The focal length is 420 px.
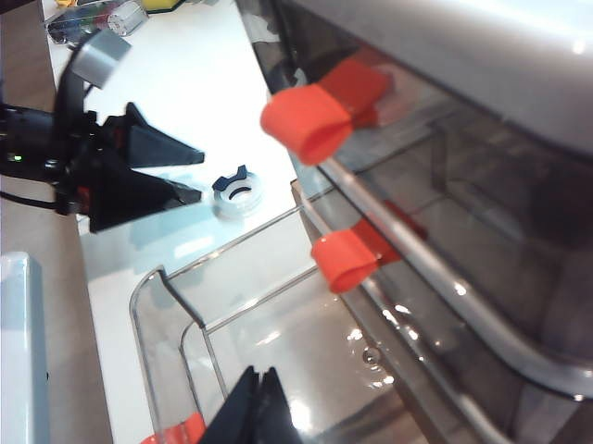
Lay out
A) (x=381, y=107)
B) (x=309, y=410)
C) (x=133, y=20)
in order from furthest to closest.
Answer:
1. (x=133, y=20)
2. (x=309, y=410)
3. (x=381, y=107)

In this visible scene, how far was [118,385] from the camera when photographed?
308 mm

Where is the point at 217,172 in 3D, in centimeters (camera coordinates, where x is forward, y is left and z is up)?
(44.3, 8.9, 5.1)

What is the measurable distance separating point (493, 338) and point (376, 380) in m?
0.208

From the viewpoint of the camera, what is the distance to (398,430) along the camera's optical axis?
24.2cm

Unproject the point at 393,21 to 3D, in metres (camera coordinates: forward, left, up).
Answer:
(0.051, -0.011, 0.024)

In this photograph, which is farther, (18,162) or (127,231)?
(127,231)

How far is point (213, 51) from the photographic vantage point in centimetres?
64.6

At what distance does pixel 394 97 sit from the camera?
6.5cm

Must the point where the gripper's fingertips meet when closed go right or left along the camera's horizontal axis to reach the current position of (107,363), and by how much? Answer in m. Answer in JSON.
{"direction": "left", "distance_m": 0.139}

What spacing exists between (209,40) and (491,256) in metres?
0.702

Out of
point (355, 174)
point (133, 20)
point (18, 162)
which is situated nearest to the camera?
point (355, 174)

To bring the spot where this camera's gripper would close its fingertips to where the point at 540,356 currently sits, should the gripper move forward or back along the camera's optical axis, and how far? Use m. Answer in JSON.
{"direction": "back", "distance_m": 0.031}

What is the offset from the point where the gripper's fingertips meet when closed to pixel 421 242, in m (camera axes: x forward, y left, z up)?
(-0.012, -0.033, 0.033)

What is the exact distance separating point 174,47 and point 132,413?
0.586 metres

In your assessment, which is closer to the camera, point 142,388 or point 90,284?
point 142,388

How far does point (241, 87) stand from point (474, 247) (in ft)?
1.725

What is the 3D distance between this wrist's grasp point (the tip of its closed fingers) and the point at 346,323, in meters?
0.205

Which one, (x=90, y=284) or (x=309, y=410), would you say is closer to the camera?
(x=309, y=410)

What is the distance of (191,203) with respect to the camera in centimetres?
36.4

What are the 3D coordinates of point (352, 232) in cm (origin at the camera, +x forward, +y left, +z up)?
(12.2, -1.5, -0.3)

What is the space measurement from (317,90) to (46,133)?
0.312 m

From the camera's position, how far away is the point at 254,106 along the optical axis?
51.2 centimetres

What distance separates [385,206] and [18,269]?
0.463 m

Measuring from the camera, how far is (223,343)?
0.308 m

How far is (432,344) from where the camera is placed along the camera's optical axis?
114 millimetres

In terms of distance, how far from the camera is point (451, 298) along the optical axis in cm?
7.8
